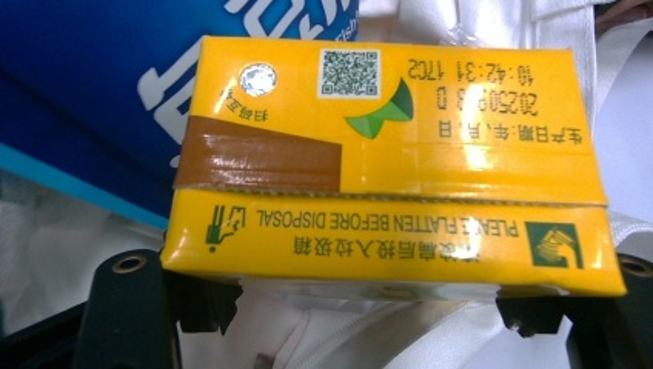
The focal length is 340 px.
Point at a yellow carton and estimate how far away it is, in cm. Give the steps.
Position in the image: (388, 172)
Endpoints: (181, 162), (598, 178)
Size in the image = √((598 - 181)² + (178 - 162)²) = 417 px
Actual size ≈ 8.3 cm
Distance = focal length × actual size / size in the image = 340 × 8.3 / 417 = 6.8 cm
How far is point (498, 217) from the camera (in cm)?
6.3
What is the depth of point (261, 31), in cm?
11.7
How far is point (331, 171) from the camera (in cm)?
6.7
